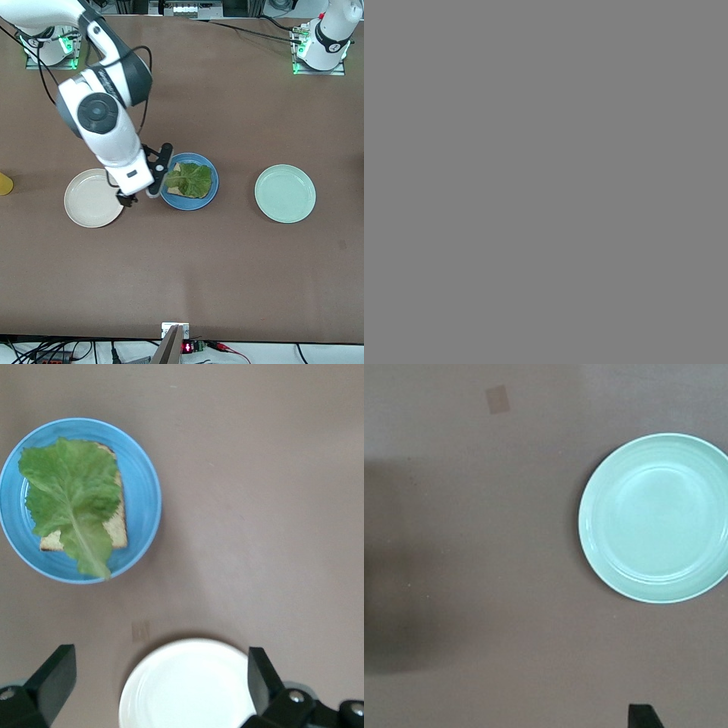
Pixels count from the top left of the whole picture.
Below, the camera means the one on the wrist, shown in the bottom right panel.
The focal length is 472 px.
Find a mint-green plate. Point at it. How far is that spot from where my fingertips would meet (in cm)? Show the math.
Where the fingertips would meet: at (492, 717), depth ≈ 16.4 cm
Mint-green plate: at (665, 519), depth ≈ 55.9 cm
Ahead = object depth − fingertip depth = 55.9 − 16.4 = 39.5 cm
Right of the fingertips ≈ 18.1 cm
Down from the fingertips ≈ -8.5 cm
Straight-line distance = √(ahead² + right² + down²) = √(39.5² + 18.1² + (-8.5)²) = 44.3 cm
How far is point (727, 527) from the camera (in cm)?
55.3
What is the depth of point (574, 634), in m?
0.594
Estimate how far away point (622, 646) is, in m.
0.593
